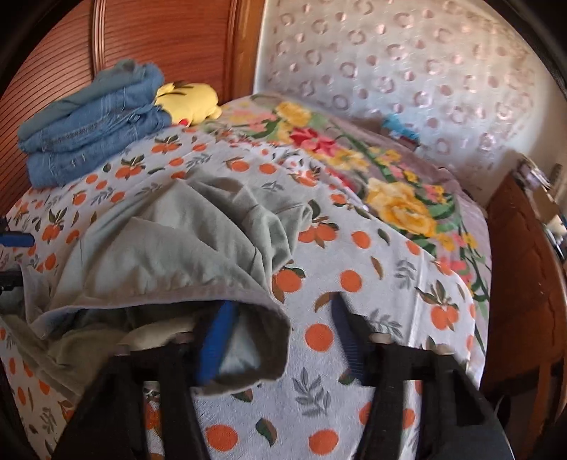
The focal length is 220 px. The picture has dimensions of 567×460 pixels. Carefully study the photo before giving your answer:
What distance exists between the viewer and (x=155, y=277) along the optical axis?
0.407ft

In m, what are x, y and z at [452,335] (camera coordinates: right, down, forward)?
(0.184, 0.103, 0.164)

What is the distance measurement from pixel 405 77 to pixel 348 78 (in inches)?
18.94

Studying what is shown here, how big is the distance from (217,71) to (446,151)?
177.2 cm

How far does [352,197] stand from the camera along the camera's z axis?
62.4 cm

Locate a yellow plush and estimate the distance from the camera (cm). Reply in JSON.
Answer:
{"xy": [188, 99], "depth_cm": 65.4}

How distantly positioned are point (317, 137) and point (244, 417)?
101.4cm

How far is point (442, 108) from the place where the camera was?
1.123m

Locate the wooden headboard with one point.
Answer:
(160, 35)

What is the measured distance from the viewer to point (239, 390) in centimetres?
11.9

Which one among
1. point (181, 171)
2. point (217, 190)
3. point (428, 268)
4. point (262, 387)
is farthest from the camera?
point (181, 171)

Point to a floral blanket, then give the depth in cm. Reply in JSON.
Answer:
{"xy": [390, 198], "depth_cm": 71.7}

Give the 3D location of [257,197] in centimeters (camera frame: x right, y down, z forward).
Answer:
(-2.7, -4.7, 23.8)

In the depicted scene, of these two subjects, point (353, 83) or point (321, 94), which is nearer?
point (353, 83)

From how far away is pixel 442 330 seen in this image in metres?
0.168

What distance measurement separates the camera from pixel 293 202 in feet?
0.780

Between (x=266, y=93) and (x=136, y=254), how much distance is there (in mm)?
1355

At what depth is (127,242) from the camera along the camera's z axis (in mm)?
133

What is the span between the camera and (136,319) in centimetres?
12.6

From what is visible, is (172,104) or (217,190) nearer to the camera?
(217,190)
